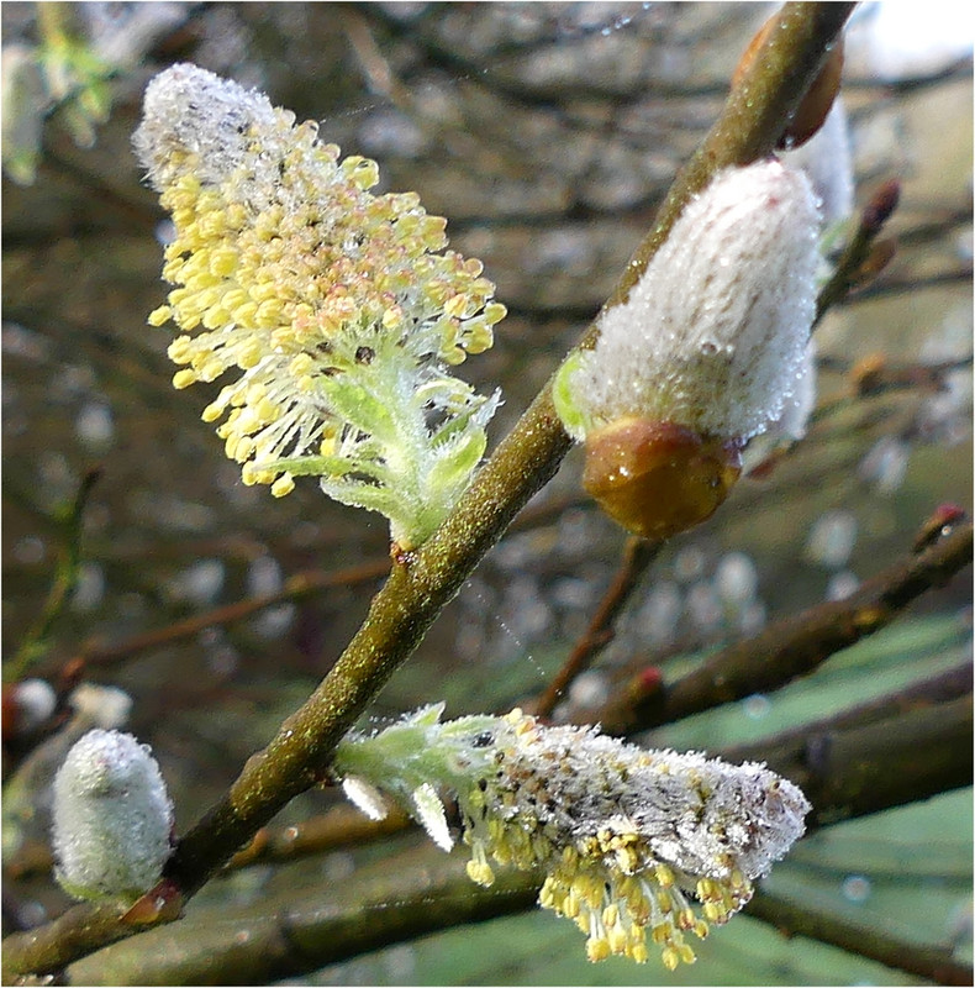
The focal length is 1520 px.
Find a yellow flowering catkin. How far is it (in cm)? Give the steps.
Position in the image: (315, 305)
Edges: (167, 72), (444, 513)
Size in pixels = √((444 − 167)² + (513 − 72)²) = 521 px
Real size ≈ 3.2 cm
Depth = focal length × real size / size in pixels = 1520 × 3.2 / 521 = 9.3 cm
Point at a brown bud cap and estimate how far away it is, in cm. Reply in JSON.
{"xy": [658, 476], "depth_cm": 7.5}
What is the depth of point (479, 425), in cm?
9.0
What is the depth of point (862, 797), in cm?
13.1
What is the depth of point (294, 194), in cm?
9.2
